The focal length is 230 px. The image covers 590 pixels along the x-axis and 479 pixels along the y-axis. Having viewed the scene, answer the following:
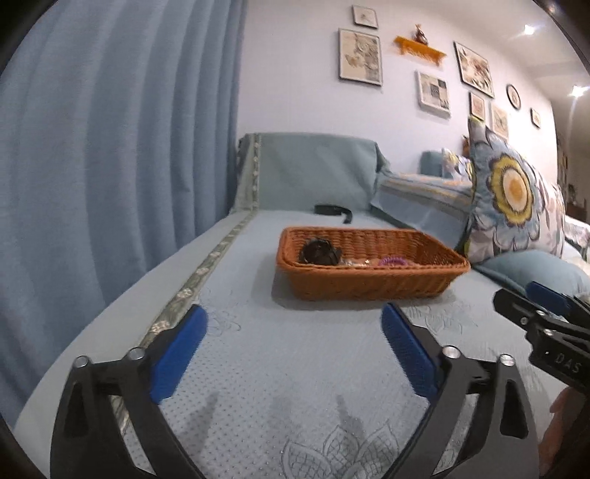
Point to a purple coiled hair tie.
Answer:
(394,262)

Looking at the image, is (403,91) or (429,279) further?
(403,91)

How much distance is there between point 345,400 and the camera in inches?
5.92

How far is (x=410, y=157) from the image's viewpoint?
52.50 inches

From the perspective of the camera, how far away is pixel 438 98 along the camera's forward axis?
1.169 metres

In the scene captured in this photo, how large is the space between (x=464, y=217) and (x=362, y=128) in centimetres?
102.2

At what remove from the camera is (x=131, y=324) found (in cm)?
22.8

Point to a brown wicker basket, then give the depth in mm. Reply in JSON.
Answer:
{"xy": [369, 284], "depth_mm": 277}

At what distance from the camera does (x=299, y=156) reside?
1.176m

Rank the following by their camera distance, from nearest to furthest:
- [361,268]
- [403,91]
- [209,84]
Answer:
[361,268] < [209,84] < [403,91]

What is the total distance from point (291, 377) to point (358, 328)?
0.103 meters

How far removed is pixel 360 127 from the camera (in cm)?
127.6

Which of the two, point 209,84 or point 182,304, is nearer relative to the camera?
point 182,304

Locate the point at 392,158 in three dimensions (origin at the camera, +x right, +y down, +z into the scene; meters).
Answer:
(0.651, -0.567, 1.338)

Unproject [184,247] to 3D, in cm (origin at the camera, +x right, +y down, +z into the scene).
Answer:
(-30.4, 1.1, 57.2)

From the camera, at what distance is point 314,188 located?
1184 millimetres

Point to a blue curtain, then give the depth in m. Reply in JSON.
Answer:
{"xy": [111, 147], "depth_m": 0.323}

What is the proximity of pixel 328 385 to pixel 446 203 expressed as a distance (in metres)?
0.668

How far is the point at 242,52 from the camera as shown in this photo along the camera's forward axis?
1084mm

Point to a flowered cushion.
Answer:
[511,192]

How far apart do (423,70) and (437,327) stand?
1.840 m

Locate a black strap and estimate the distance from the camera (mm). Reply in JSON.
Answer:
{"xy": [334, 211], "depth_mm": 1085}
